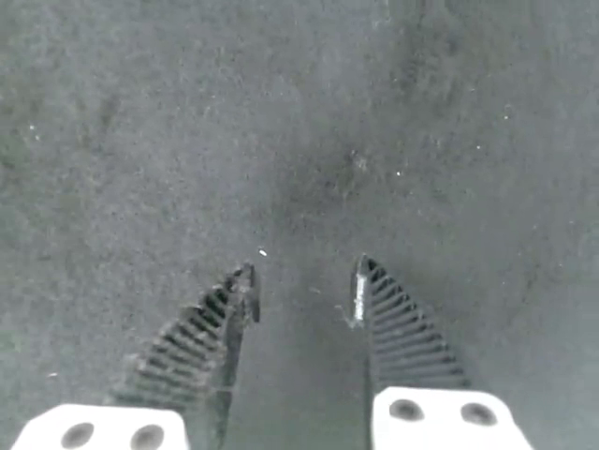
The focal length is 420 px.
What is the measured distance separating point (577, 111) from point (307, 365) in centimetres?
14.0

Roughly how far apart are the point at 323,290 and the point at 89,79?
103 mm

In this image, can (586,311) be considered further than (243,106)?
Yes

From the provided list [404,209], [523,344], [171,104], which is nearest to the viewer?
[171,104]

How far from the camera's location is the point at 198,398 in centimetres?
8.2

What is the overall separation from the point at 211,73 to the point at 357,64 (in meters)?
0.048

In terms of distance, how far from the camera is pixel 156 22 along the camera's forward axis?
0.425 ft

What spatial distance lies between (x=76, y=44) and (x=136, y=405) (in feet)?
0.342

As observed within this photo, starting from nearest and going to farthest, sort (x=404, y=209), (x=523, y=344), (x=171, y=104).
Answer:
(x=171, y=104), (x=404, y=209), (x=523, y=344)

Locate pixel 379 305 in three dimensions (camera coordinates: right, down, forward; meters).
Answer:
(0.021, 0.021, 0.106)

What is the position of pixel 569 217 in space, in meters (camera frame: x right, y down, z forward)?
(0.110, -0.001, 0.170)

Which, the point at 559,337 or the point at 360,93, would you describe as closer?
the point at 360,93

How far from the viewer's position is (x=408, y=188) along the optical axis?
6.10 inches

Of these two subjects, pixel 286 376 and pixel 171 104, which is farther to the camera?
pixel 286 376

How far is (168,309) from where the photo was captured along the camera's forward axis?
0.147 metres

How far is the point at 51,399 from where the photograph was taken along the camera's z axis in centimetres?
14.5

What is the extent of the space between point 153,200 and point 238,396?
78mm

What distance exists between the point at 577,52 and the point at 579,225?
67 mm

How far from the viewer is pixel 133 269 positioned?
0.142m

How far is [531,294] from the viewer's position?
0.570 ft

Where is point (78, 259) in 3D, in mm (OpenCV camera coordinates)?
(-70, 13, 138)

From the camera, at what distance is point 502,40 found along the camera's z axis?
5.95 inches

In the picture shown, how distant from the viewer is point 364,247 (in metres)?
0.156
